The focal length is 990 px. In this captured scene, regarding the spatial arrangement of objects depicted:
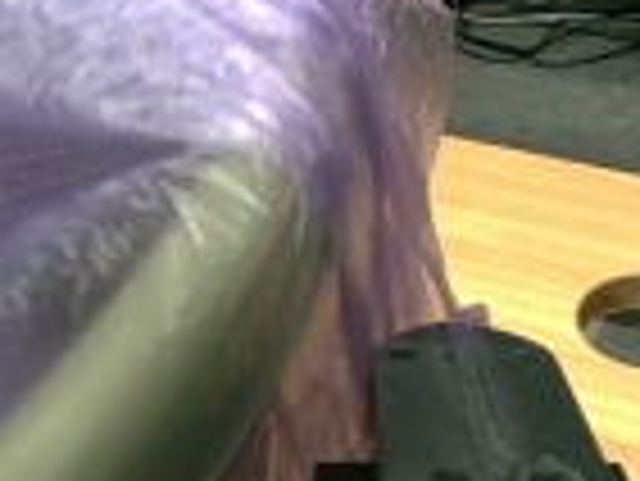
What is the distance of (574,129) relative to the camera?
1.649 meters

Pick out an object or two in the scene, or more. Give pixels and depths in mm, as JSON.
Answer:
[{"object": "green bin", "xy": [93, 401], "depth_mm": 78}]

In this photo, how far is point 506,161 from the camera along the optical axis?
16.93 inches

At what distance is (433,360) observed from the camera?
10.6cm

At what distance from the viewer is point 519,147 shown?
1631mm

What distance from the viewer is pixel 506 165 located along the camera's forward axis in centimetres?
42.6

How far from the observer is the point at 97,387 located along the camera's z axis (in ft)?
0.258

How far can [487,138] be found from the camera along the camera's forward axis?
1661 millimetres
